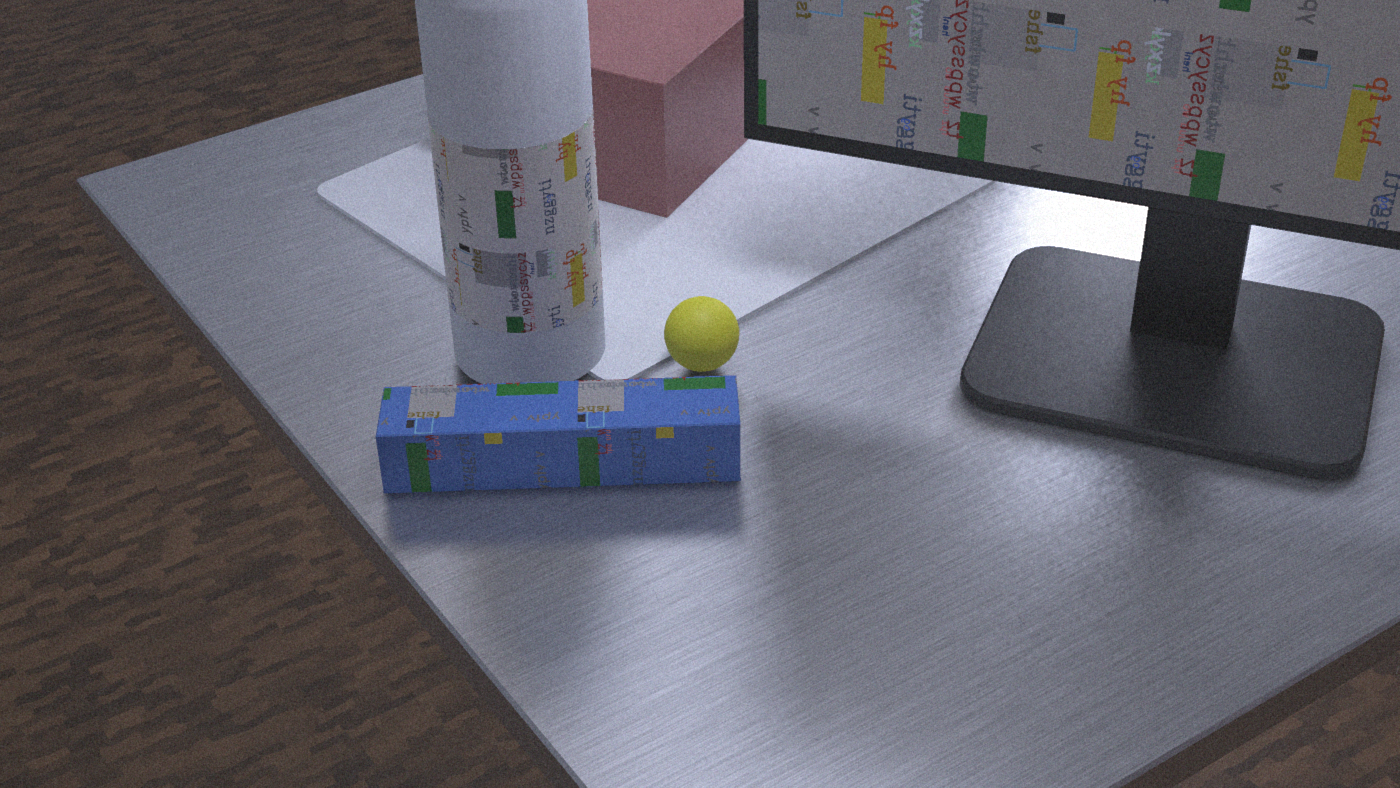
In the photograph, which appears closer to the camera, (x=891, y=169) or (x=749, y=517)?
(x=749, y=517)

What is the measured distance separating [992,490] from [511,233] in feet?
0.946

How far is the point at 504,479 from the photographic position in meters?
1.006

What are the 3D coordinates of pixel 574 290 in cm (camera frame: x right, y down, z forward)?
(-6.9, -5.7, 105.1)

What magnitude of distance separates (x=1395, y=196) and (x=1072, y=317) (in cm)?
20.0

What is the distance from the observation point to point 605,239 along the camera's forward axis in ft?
3.954

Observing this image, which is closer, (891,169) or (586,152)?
(586,152)

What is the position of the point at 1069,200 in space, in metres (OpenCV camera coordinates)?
(0.240, -0.126, 1.241)

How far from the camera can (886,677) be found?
0.895 m

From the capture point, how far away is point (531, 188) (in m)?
1.000

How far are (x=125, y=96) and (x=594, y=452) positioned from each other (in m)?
2.233

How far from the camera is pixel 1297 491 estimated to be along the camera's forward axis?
3.281 feet

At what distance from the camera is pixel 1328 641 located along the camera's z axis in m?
0.910

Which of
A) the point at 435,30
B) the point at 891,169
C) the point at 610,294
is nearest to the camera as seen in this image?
the point at 435,30

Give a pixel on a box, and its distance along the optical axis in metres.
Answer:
(559, 434), 0.990 metres

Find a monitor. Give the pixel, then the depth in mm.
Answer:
(1156, 138), 1016 mm

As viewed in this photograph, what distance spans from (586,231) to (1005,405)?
0.249 metres

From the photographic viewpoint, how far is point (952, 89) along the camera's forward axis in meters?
1.044

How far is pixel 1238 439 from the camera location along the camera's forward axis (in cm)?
102.0
